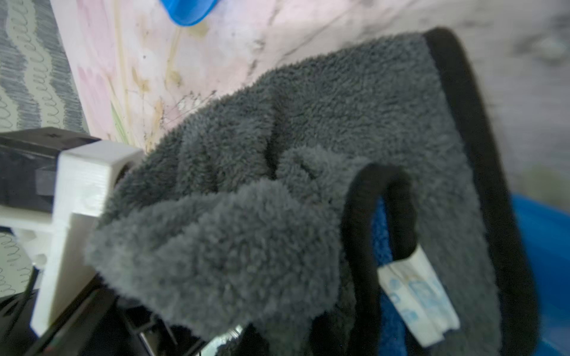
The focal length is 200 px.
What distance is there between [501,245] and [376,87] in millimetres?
64

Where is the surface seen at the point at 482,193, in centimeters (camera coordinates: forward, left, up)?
(6.8, -6.9, -0.6)

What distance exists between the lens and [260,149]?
76mm

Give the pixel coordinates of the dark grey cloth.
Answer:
[278,200]

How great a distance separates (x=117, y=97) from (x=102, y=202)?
24.5 cm

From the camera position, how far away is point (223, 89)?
0.15m

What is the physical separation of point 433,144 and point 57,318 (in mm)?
179

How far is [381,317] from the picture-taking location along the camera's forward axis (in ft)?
0.22

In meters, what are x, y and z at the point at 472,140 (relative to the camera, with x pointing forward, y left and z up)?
(0.070, -0.067, 0.012)

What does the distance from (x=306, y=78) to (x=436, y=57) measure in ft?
0.16

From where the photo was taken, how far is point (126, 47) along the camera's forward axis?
213 mm

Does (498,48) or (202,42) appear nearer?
(498,48)

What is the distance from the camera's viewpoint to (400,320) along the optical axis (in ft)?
0.22

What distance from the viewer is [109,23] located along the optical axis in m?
0.22

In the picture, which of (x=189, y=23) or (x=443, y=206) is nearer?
(x=443, y=206)

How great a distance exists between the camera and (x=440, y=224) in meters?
0.07

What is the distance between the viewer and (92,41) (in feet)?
0.85

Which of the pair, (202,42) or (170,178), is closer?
(170,178)
